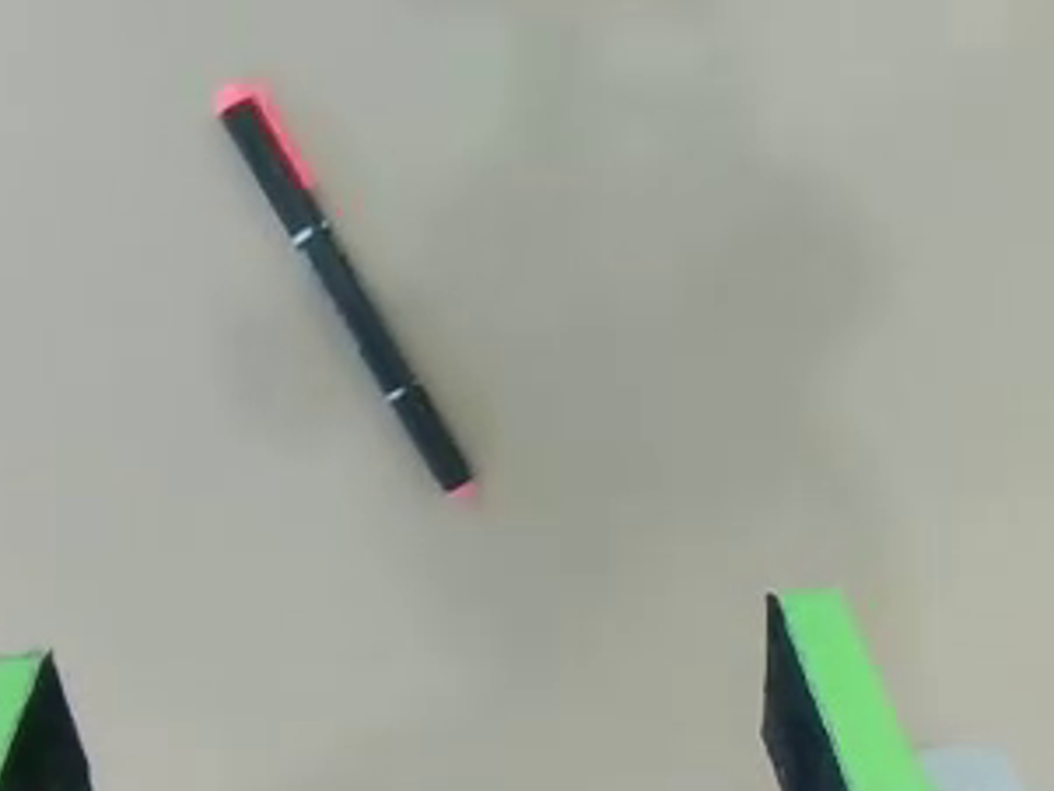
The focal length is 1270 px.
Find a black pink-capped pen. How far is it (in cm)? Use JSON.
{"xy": [257, 131], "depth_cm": 35.9}
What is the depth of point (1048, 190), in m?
0.326
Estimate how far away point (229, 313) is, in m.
0.378
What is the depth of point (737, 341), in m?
0.350
